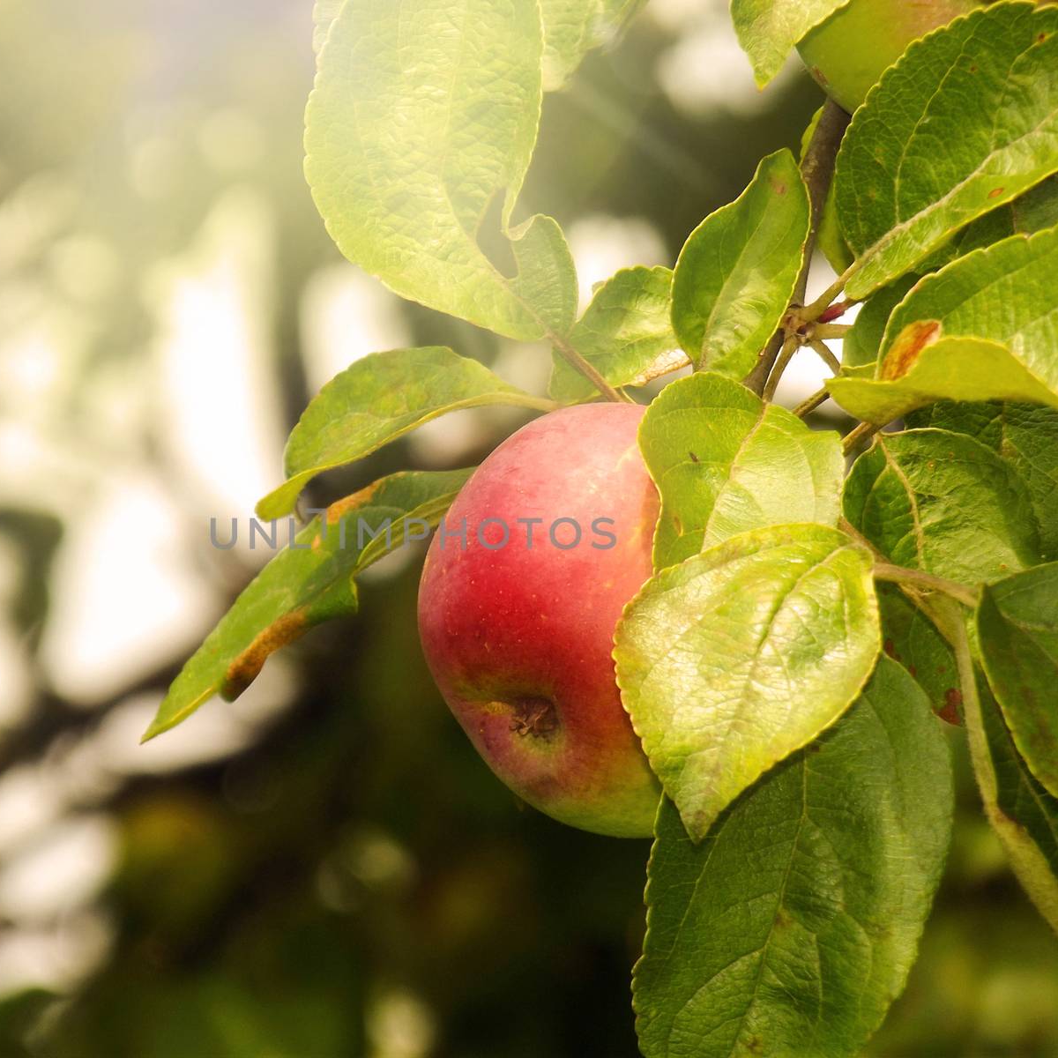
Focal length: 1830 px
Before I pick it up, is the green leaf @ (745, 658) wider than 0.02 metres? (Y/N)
Y
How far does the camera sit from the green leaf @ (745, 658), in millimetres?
247 millimetres
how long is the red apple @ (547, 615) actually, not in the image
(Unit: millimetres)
68 millimetres
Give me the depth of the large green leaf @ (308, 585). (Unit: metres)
0.323 metres
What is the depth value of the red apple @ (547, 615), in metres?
0.305 metres
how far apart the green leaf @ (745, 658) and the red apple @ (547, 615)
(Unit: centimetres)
6.2 centimetres
